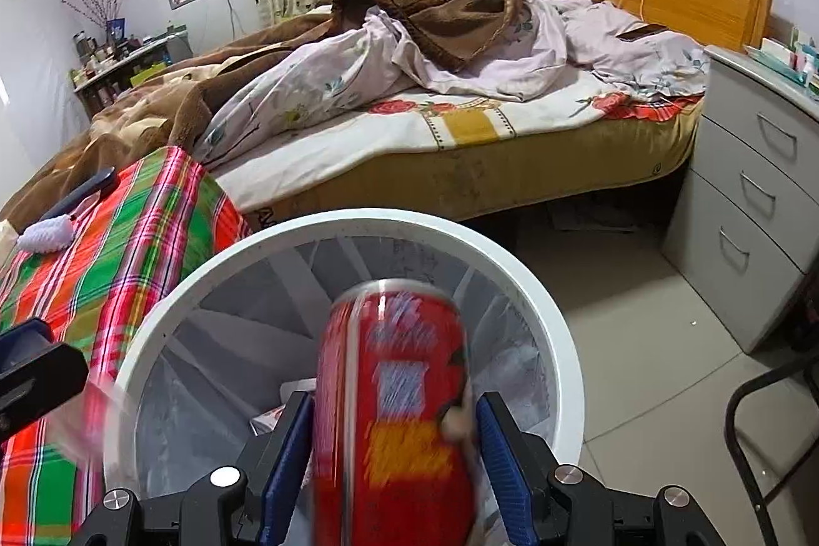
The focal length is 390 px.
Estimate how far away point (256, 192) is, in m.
0.556
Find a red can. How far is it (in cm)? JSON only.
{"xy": [395, 452], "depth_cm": 8.6}
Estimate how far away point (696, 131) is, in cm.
56.5
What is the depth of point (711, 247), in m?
0.633
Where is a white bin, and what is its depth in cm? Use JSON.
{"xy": [207, 362], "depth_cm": 23.3}
